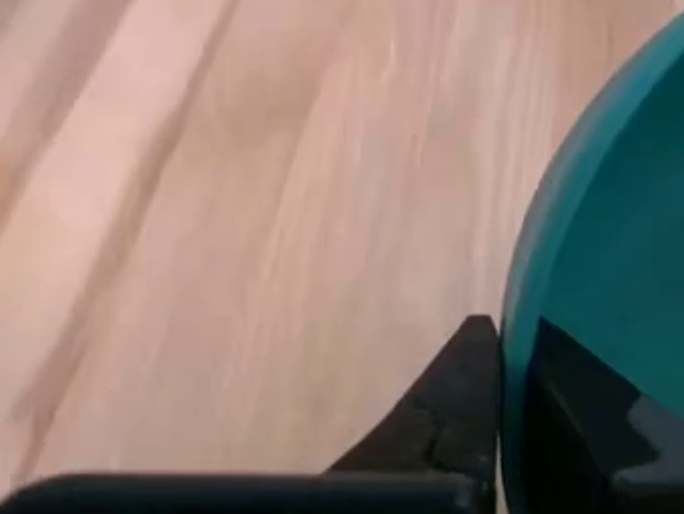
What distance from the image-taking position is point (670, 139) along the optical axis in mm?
106

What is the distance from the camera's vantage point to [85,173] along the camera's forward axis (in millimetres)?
255

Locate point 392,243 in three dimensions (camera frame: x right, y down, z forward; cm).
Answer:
(1.8, -0.5, 22.4)

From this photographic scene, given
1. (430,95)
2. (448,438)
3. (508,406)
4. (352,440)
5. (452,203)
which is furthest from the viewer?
(430,95)

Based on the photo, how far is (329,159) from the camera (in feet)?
0.80

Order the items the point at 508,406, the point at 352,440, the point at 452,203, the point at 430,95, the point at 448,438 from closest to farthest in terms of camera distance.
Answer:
1. the point at 448,438
2. the point at 508,406
3. the point at 352,440
4. the point at 452,203
5. the point at 430,95

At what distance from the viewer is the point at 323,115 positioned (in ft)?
0.83

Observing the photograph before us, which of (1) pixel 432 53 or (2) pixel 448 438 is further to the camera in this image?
(1) pixel 432 53

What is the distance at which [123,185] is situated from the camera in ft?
0.82

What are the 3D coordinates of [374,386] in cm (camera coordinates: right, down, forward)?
(1.1, 4.0, 20.2)

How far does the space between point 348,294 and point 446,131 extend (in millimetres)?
75

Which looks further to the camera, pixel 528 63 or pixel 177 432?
pixel 528 63

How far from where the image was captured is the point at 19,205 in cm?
25.1

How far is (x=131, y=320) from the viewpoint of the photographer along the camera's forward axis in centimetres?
22.4

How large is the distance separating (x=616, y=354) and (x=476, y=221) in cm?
11.2

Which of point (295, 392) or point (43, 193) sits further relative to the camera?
point (43, 193)

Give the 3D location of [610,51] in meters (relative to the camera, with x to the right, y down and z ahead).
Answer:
(0.111, -0.085, 0.251)

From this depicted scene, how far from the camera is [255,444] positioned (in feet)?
0.65

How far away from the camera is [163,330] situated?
0.22m

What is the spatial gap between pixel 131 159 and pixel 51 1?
10.4 centimetres

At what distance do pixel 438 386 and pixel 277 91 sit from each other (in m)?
0.21

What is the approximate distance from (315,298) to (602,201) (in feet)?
0.41

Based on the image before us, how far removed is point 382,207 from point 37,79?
0.16 metres
